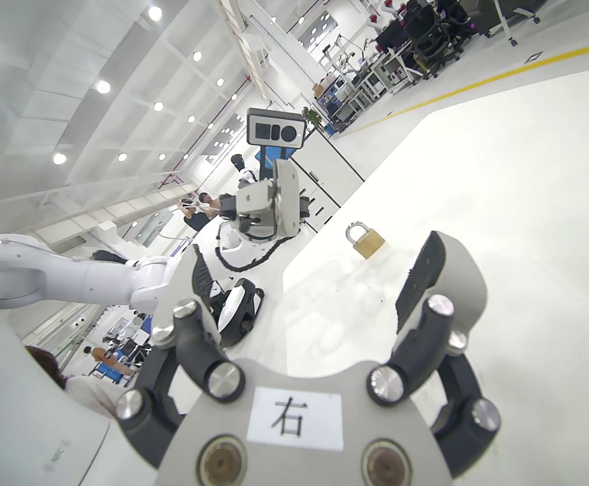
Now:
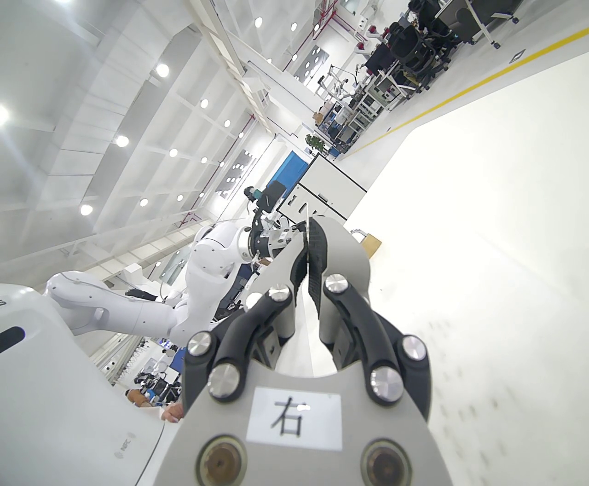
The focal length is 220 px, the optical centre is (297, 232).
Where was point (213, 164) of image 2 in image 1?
[201, 125]
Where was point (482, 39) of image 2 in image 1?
[499, 34]
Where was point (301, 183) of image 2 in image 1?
[293, 158]
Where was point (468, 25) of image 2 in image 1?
[488, 16]
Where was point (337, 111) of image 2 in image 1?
[338, 86]
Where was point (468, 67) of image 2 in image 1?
[480, 60]
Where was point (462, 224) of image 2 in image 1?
[500, 239]
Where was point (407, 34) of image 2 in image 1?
[424, 14]
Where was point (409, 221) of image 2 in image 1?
[423, 221]
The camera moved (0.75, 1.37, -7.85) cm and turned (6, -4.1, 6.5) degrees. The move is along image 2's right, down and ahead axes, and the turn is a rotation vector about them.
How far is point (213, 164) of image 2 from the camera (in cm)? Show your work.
Match in image 1: (201, 125)
Lens distortion: small
With the camera's turn undone = (201, 125) rotated by (-6, 4.1, -6.5) degrees = (213, 164)
Shift in x = 213 − 213 = 0 px, too small to triangulate
Estimated depth ≈ 629.7 cm
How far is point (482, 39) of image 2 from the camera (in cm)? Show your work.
Match in image 1: (499, 34)
Lens distortion: too large to triangulate
Estimated depth ≈ 268.6 cm
